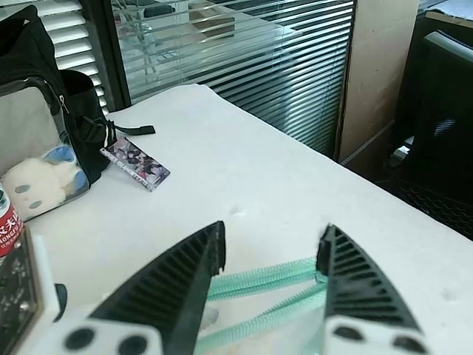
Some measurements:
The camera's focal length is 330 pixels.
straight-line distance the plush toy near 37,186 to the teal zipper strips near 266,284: 37.8 cm
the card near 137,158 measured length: 9.6 cm
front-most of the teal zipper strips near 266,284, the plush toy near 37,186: the teal zipper strips
